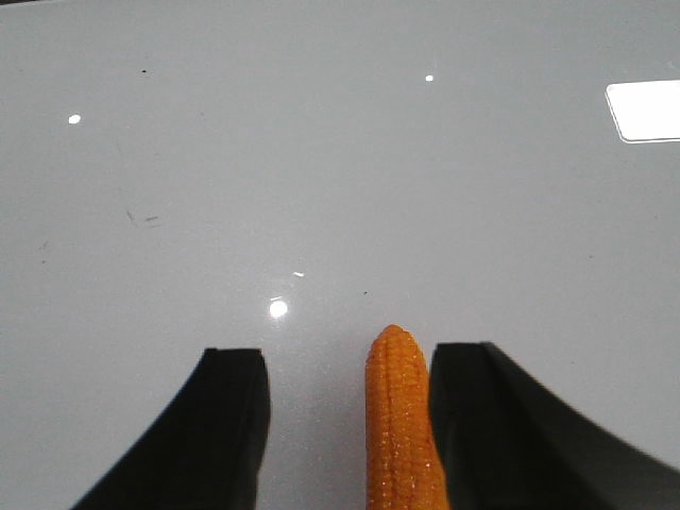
Input: Is it the spot at pixel (119, 266) or the spot at pixel (142, 45) that's closer to the camera? Reply in plain English.
Output: Of the spot at pixel (119, 266) and the spot at pixel (142, 45), the shallower in depth is the spot at pixel (119, 266).
Input: The spot at pixel (562, 115): more than 0.27 meters from the lens or not?
Output: Yep
Input: Camera distance of the spot at pixel (436, 332)? Reply in plain English.
Output: Looking through the camera, the spot at pixel (436, 332) is about 0.357 meters away.
